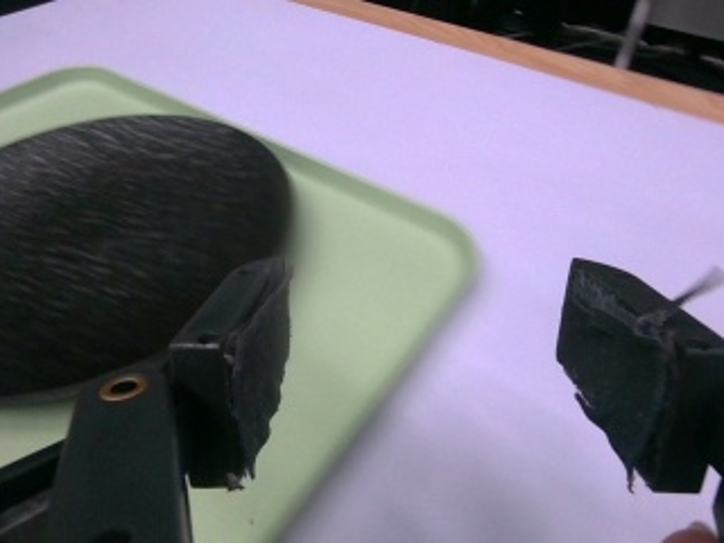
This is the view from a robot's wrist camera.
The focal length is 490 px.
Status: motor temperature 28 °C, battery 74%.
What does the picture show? An open black gripper is over a pale table, with a large dark, plate-like object resting on a light green tray.
Tell me how far into the scene the point at (593, 408) sits, measured from the camera. A rough figure will do. 4 inches
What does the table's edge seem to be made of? Wood, or a wood-look material
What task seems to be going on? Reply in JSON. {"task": "unclear; the open gripper is near a tray holding a dark round object, possibly to handle it"}
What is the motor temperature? The motor temperature is 28 °C.
